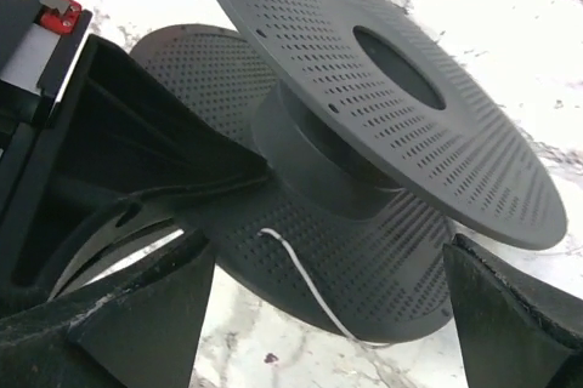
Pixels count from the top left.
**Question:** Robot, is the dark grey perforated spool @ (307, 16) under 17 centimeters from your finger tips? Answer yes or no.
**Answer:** yes

